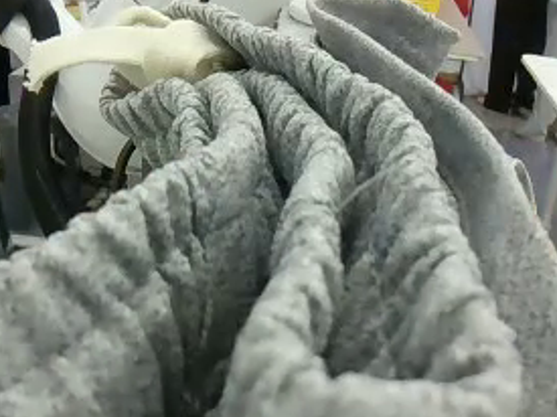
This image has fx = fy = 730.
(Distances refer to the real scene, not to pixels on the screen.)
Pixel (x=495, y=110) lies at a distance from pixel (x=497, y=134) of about 0.42 m.
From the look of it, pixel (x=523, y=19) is 3.89 m from the camera.
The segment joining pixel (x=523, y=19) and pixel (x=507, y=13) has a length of 0.12 m.
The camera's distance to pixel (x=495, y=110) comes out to 4.31 m.
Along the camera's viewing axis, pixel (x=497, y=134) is 3.95 m out.
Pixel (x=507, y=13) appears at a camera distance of 3.98 m.
